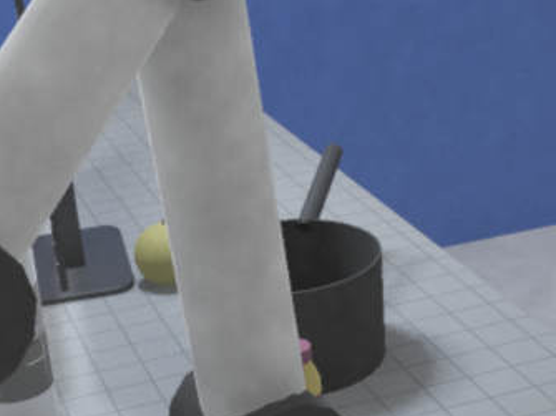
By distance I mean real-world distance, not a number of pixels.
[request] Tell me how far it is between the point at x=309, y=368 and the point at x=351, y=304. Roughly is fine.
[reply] About 14 centimetres
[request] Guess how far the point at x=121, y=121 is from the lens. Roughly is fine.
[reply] About 235 centimetres
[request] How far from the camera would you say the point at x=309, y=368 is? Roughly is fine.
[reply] About 125 centimetres
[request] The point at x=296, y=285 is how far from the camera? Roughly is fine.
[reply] About 155 centimetres
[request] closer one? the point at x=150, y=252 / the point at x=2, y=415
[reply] The point at x=2, y=415
